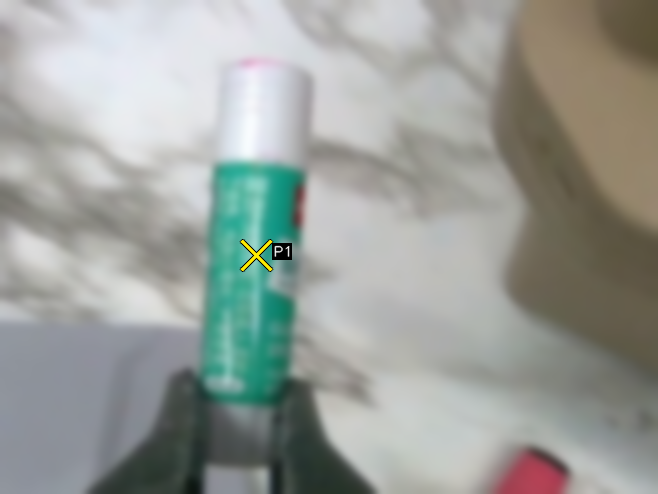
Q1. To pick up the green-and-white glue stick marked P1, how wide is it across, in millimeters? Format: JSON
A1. {"result_mm": 18}

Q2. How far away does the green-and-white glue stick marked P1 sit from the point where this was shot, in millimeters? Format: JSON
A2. {"result_mm": 133}

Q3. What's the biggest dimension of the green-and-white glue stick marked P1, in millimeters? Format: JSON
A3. {"result_mm": 71}

